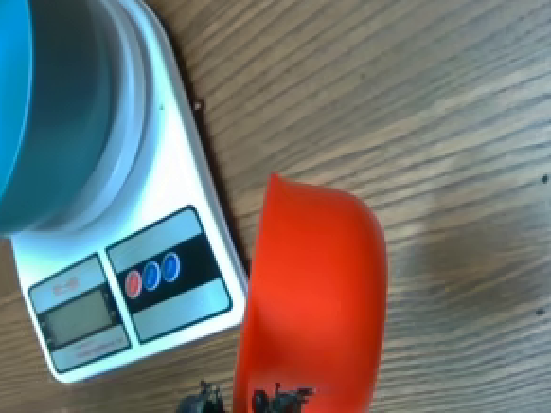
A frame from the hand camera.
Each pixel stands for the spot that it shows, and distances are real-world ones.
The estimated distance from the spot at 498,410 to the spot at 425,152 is 10.9 centimeters.
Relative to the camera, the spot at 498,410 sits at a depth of 24.7 centimeters.
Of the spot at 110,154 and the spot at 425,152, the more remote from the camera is the spot at 110,154.
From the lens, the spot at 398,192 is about 27.1 centimeters away.
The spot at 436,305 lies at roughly 26.1 centimeters from the camera.
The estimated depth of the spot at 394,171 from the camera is 27.1 centimeters.
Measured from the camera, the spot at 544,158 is 24.0 centimeters away.
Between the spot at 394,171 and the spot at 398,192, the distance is 0.9 centimeters.
